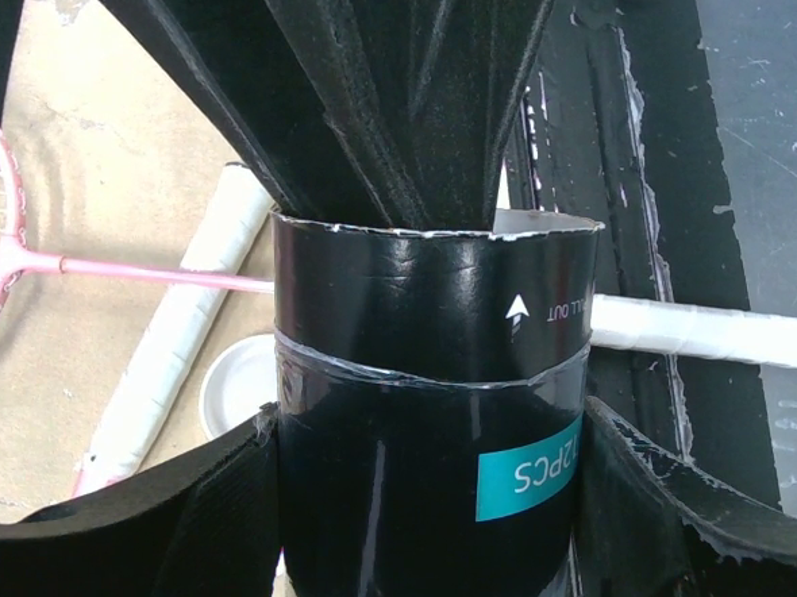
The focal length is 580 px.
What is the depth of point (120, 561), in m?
0.07
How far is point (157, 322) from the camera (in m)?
0.28
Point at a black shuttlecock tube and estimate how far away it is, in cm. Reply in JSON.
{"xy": [434, 331], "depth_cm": 9.3}
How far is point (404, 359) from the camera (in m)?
0.09
